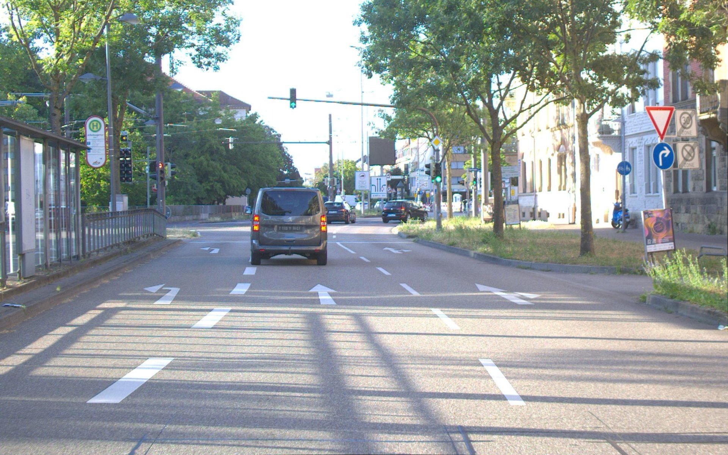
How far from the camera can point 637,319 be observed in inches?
698

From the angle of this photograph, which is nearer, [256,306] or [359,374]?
[359,374]

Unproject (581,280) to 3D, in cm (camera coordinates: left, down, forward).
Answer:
(-443, 115, 2614)

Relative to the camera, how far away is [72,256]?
24.5 meters

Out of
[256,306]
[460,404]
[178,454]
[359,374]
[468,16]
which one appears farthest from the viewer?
[468,16]

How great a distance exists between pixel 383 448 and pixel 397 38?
31394 millimetres

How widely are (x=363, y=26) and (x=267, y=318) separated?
2370 cm

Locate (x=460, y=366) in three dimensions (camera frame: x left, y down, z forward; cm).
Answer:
(-96, 137, 1251)

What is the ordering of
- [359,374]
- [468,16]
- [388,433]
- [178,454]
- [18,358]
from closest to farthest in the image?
[178,454] < [388,433] < [359,374] < [18,358] < [468,16]

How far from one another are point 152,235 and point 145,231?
6.78ft

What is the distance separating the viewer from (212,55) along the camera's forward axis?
41970 millimetres

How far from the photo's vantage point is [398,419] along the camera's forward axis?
30.7ft

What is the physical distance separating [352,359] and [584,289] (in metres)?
11.7

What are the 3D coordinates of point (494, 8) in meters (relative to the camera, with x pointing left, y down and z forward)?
(-2.87, -4.61, 28.08)

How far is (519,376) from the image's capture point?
1170cm

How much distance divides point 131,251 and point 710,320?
1838cm

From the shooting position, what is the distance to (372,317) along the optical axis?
17.7m

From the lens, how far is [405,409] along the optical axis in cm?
988

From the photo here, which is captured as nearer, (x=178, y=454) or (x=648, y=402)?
(x=178, y=454)

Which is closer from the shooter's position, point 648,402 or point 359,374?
point 648,402

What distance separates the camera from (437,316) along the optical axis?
58.7 ft

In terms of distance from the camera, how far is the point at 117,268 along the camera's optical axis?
27.0 meters

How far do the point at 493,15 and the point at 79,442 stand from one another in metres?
20.8
